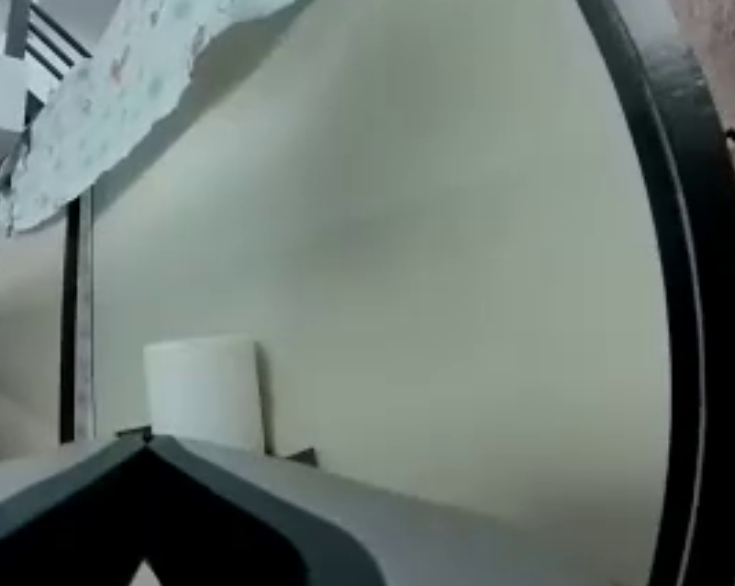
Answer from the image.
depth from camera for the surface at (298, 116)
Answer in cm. 33.4 centimeters
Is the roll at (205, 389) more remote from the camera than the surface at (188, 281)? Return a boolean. false
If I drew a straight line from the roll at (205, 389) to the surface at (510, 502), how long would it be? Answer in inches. 8.3 inches
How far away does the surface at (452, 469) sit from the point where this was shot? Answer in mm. 256 millimeters
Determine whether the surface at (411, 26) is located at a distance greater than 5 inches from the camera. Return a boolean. true
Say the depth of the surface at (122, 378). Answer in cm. 61.1 centimeters
